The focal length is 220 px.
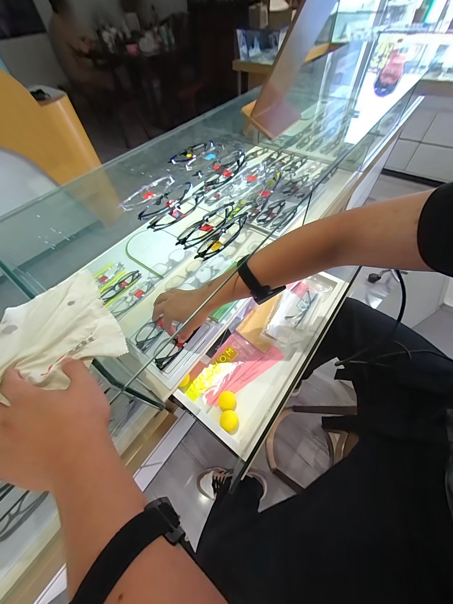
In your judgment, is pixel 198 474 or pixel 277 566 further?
pixel 198 474

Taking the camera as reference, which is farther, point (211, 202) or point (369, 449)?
point (211, 202)

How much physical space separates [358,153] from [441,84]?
1.14m

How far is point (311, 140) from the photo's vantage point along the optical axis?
111.0cm

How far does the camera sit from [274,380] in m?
0.52

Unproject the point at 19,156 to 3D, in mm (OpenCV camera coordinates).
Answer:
(-1232, -863, 1293)

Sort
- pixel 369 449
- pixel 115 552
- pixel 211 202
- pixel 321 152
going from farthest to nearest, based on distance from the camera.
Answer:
pixel 321 152 > pixel 211 202 > pixel 369 449 > pixel 115 552

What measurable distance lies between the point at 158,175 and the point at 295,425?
1.32 metres

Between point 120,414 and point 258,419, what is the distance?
28.4 cm

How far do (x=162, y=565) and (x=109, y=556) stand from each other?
38 millimetres

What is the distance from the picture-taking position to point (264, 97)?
0.69 meters

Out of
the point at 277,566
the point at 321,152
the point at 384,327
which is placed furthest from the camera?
the point at 321,152

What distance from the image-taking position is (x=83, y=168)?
1.56 m

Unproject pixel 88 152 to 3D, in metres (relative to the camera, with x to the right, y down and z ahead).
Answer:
(-0.990, -1.075, 1.564)

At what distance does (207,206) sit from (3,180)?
1.42m

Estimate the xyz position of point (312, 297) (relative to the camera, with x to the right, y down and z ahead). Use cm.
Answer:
(25.6, -1.4, 64.9)

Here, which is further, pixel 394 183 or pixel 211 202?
pixel 394 183

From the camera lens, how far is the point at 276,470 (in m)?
0.84

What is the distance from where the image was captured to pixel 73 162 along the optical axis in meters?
1.50

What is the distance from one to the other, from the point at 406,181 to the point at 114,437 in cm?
283.9

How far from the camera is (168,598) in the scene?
12.5 cm

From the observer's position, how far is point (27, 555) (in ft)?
1.17

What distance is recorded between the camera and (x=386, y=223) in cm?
26.4
